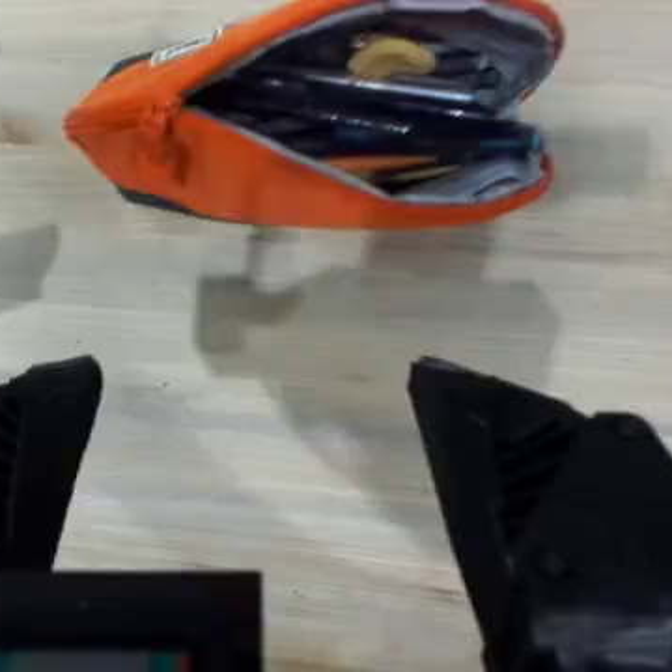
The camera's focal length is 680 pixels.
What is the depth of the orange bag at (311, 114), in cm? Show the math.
Real span: about 21.2 cm
Edges: (68, 114), (516, 114)
Span in pixels = 516 - 68 = 448 px
Depth = focal length * real span / span in pixels = 680 * 21.2 / 448 = 32.2 cm
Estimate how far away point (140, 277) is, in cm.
39.7
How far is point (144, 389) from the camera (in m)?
0.41
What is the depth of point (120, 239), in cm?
39.4
